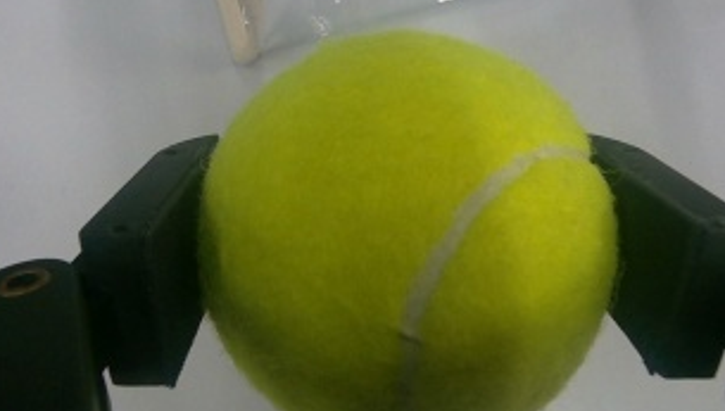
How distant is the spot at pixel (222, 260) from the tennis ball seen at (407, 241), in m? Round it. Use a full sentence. Going straight from the tennis ball seen at (407, 241) to the spot at pixel (222, 260) covers 0.03 m.
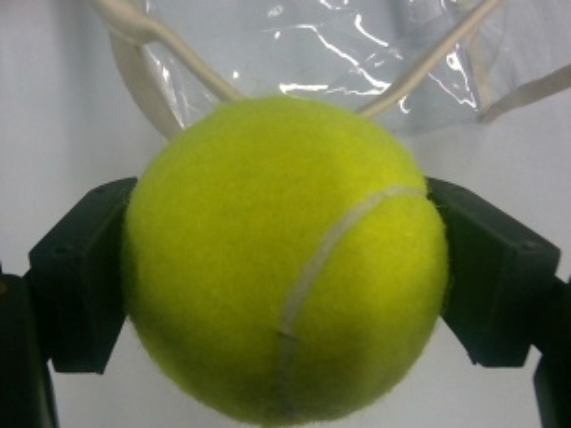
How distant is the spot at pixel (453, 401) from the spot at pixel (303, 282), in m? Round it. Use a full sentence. Going straight from the spot at pixel (303, 282) to the spot at pixel (453, 401) covers 0.31 m.
